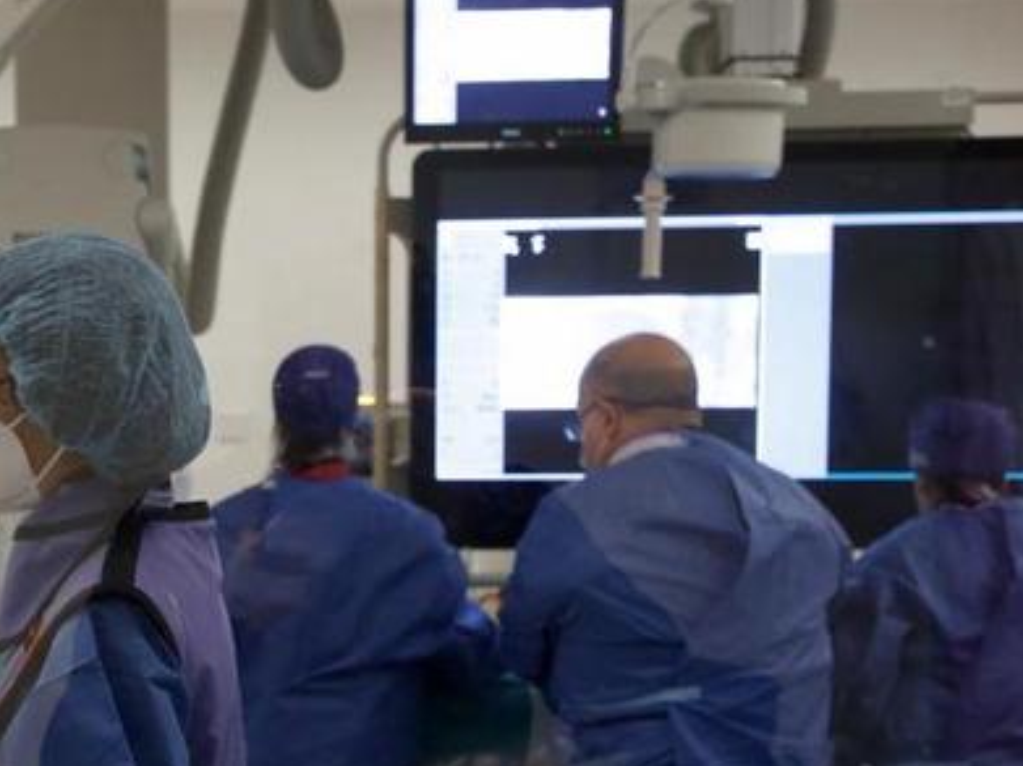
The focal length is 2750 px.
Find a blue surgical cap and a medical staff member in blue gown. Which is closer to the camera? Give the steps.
Blue surgical cap: at (98, 354), depth ≈ 258.3 cm
Medical staff member in blue gown: at (686, 707), depth ≈ 449.4 cm
Depths: 258.3 < 449.4
Closer: blue surgical cap
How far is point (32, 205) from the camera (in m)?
3.059
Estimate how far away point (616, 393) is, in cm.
434.2
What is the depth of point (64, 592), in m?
2.544
